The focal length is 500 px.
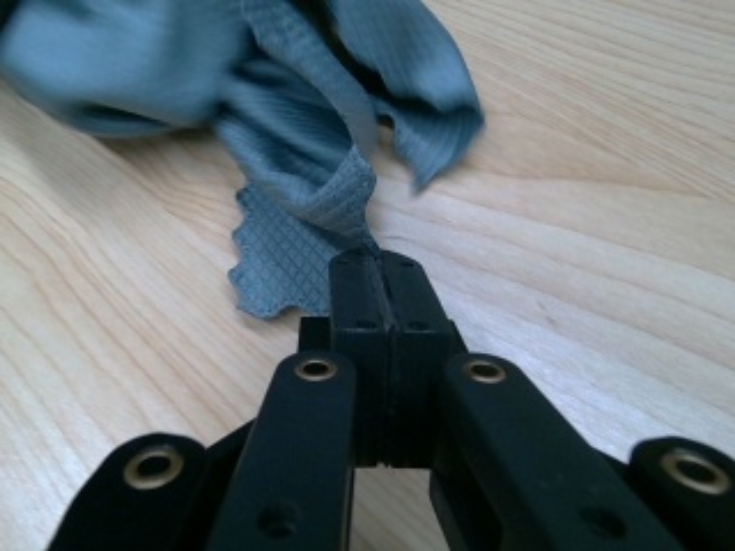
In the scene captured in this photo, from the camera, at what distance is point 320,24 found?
0.461 feet

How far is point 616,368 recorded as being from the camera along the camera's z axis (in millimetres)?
113

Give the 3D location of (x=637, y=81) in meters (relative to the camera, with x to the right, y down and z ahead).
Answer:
(0.081, -0.058, 0.156)

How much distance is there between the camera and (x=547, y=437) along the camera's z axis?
0.193 feet

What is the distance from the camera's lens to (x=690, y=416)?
0.353 feet

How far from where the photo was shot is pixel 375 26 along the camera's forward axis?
5.24 inches

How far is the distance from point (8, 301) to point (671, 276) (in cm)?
16.8

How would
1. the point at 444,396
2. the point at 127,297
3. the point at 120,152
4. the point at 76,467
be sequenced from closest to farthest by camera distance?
the point at 444,396 < the point at 76,467 < the point at 127,297 < the point at 120,152

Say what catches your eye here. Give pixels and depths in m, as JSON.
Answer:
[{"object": "cloth", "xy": [304, 196], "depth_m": 0.110}]

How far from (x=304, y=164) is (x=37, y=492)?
0.322ft

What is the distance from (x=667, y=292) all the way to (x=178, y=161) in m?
0.135

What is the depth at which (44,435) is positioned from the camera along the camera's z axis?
4.27 inches

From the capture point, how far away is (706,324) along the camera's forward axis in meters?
0.117

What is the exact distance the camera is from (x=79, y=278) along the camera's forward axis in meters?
0.128

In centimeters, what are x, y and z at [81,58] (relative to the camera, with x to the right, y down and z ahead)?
(-8.1, -6.2, 13.5)

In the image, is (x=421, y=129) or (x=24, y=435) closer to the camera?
(x=24, y=435)

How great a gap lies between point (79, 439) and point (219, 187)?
0.245 ft

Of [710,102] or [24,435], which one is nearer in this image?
[24,435]
